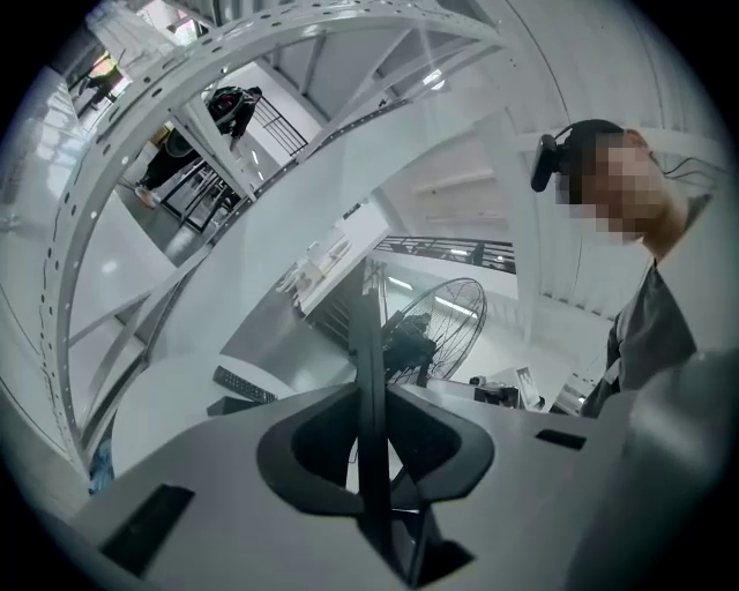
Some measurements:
| the handset @ x=244, y=384 camera depth | 0.3 m |
| camera range to the spot at pixel x=363, y=356 | 0.1 m |
| the spot at pixel x=308, y=303 distance to camera | 2.6 m |
| the spot at pixel x=337, y=363 vs the spot at pixel x=291, y=181 nearer camera | the spot at pixel x=291, y=181 |
| the spot at pixel x=265, y=150 depth | 3.6 m |
| estimated depth of the spot at pixel x=333, y=309 | 3.2 m |
| estimated depth of the spot at pixel x=497, y=272 | 2.7 m |
